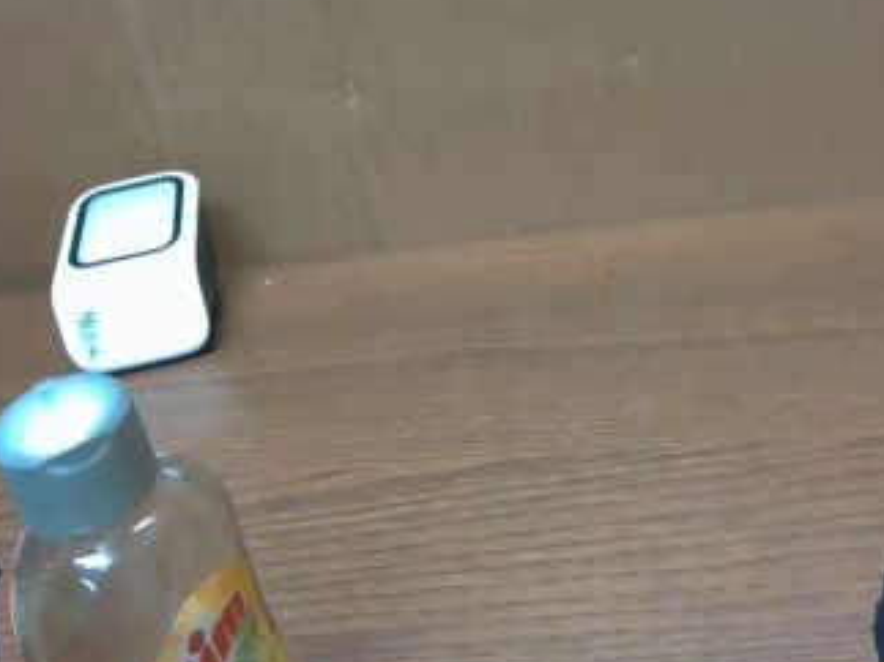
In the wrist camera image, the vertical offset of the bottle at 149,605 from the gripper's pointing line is eight centimetres down.
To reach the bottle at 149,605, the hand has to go left.
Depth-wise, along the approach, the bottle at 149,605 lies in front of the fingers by eight centimetres.
